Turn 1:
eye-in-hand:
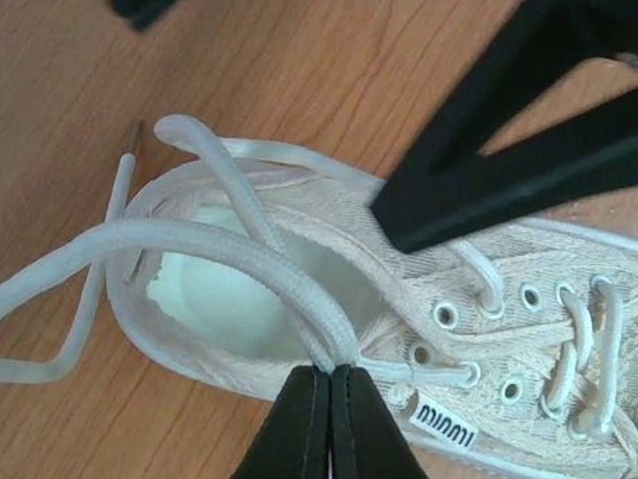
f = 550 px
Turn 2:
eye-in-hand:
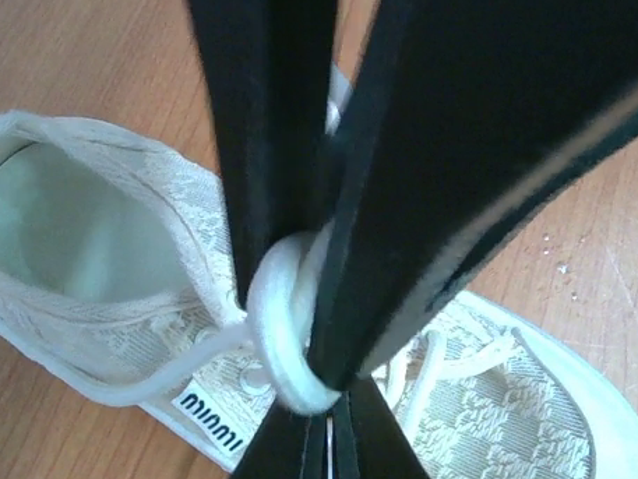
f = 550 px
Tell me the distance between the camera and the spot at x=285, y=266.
Approx. 6.5 cm
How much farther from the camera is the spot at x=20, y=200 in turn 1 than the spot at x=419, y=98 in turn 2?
17.6 cm
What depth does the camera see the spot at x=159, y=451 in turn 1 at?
Approx. 20.8 cm
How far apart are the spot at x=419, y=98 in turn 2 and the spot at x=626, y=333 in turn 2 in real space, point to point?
Approx. 23.6 cm
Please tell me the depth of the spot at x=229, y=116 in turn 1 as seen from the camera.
Approx. 22.3 cm
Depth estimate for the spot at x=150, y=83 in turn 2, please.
Approx. 23.6 cm
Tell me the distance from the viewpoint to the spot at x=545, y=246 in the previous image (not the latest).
Approx. 17.2 cm
